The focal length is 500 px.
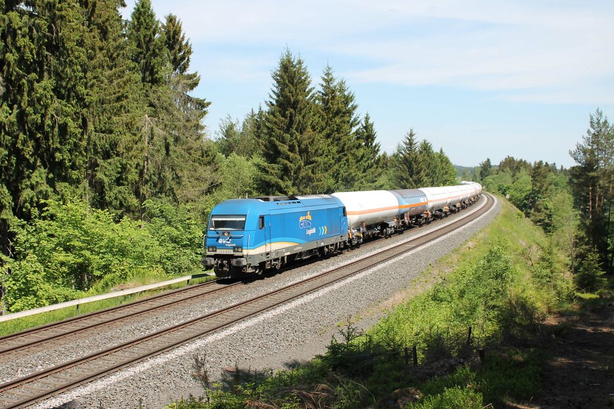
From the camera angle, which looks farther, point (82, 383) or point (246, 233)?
point (246, 233)

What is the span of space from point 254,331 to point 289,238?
8.75 metres

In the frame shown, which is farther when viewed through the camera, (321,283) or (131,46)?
(131,46)

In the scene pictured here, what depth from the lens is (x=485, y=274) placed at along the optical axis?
19887mm

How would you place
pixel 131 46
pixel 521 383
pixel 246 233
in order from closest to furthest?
pixel 521 383
pixel 246 233
pixel 131 46

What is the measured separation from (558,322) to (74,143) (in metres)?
22.7

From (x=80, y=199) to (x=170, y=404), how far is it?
17.4 metres

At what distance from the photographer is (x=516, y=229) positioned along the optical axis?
167 ft

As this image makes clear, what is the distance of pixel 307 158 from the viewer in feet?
136

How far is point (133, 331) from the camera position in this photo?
13757mm

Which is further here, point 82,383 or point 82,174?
point 82,174

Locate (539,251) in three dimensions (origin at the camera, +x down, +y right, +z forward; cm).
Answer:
(367, 1808, 3970)

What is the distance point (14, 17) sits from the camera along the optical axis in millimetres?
20709

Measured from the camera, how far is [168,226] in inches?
1073

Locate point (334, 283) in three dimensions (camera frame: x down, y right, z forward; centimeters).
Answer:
(324, 110, 2053)

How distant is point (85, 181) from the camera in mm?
26556

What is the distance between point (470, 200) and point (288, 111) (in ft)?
142

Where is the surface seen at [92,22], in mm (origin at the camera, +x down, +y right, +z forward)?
(-10990, -12947, 30077)

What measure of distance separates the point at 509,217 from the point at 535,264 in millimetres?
37859

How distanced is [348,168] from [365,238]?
20.9 metres

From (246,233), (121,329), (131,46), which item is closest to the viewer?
(121,329)

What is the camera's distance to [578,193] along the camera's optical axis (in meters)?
74.9

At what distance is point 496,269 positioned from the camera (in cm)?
1999
